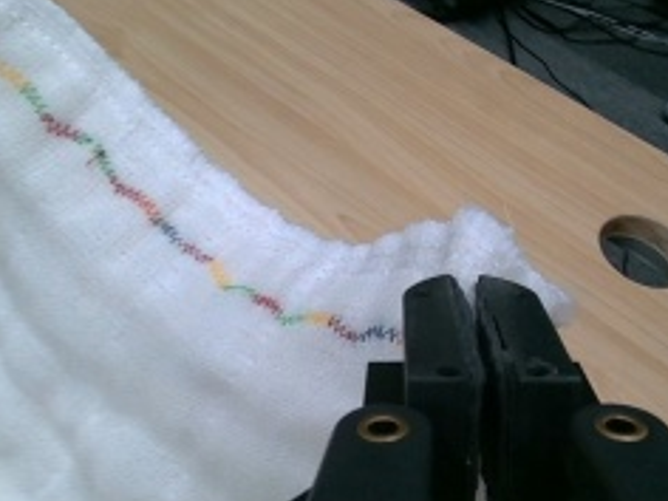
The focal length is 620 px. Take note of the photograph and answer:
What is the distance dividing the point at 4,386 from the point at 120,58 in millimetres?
226

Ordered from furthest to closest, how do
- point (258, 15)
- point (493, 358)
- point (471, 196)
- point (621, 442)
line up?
point (258, 15), point (471, 196), point (493, 358), point (621, 442)

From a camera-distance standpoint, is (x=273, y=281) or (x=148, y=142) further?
(x=148, y=142)

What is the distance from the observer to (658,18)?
173.2cm

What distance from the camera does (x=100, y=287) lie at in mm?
189

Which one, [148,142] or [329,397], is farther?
[148,142]

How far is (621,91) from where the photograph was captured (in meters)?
1.50

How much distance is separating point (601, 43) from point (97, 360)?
1.77 meters

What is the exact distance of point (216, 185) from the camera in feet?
0.65

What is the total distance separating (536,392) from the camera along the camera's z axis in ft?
0.24

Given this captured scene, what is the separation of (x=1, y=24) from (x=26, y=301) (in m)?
0.09

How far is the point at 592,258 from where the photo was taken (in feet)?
0.97

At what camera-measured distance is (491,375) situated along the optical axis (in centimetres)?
8.4

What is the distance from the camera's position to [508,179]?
0.33 meters

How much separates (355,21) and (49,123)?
262mm

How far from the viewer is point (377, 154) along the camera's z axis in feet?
1.10

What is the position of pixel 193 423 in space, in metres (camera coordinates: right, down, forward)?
(-0.037, 0.046, 0.167)

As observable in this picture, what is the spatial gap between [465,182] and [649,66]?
61.15 inches

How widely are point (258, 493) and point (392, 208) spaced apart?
7.38 inches

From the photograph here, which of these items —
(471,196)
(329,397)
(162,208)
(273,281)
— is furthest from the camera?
(471,196)

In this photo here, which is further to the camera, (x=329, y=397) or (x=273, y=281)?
(x=273, y=281)

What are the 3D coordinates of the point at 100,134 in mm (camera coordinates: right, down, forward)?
(-72, -36, 205)

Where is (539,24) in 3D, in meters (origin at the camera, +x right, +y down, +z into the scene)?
(0.573, -0.630, 1.679)
